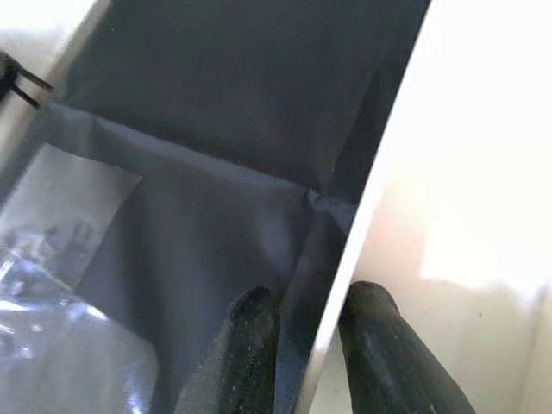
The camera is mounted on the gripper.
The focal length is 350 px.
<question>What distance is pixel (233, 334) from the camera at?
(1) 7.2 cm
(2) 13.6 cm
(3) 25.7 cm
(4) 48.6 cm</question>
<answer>(1)</answer>
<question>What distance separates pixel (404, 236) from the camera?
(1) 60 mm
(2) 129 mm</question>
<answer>(2)</answer>
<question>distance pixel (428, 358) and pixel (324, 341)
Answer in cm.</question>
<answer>2.0 cm</answer>
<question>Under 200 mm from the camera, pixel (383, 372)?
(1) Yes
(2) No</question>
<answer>(1)</answer>
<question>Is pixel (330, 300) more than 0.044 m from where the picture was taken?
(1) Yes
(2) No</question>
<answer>(1)</answer>
